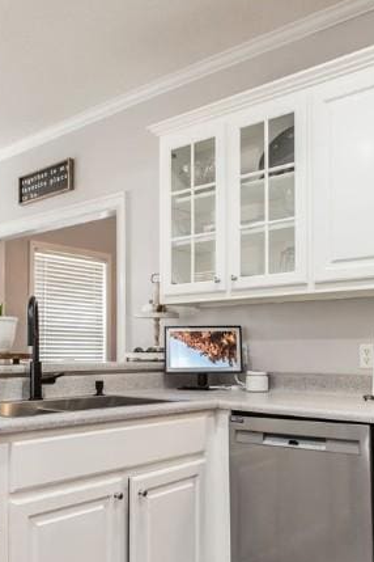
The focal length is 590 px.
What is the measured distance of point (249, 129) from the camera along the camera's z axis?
2759 millimetres

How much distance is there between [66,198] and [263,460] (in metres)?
2.66

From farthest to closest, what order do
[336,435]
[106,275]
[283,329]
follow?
[106,275]
[283,329]
[336,435]

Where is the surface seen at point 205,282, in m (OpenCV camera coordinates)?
(0.09, 0.01, 2.84)

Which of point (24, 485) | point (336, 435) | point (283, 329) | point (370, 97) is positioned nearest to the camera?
point (24, 485)

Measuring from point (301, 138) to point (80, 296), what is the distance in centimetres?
361

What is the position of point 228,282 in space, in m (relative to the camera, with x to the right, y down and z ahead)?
(0.19, 0.01, 2.75)

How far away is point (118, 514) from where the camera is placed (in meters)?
1.94

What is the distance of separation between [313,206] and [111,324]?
3747 millimetres

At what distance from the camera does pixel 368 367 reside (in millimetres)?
2581

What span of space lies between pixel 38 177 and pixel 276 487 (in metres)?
3.13

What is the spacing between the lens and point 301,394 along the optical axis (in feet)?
8.74

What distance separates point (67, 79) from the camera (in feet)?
11.9

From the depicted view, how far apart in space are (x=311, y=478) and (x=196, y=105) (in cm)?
224

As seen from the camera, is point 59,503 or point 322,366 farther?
point 322,366

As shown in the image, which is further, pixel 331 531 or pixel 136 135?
pixel 136 135

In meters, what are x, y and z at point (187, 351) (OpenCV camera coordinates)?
(0.00, 0.37, 3.01)

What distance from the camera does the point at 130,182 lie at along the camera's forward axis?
377 cm

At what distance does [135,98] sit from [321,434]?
2.55 m

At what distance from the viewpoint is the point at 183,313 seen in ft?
11.0

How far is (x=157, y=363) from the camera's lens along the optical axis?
121 inches

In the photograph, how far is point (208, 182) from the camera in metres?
2.89

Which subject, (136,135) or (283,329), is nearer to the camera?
(283,329)
